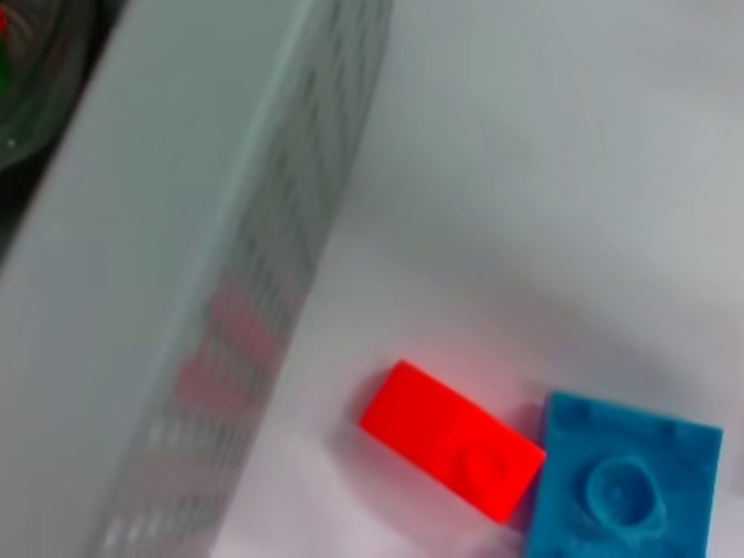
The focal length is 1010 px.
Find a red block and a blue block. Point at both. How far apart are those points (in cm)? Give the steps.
Red block: pixel (434, 426), depth ~ 18.9 cm
Blue block: pixel (628, 474), depth ~ 19.1 cm
Difference across the image ~ 3.7 cm
Depth difference = 19.1 - 18.9 = 0.2 cm
Straight-line distance = sqrt(difference across the image**2 + depth difference**2) = sqrt(3.7**2 + 0.2**2) = 3.7 cm
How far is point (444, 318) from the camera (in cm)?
20.9
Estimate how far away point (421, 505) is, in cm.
19.9
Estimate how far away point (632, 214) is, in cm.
21.3
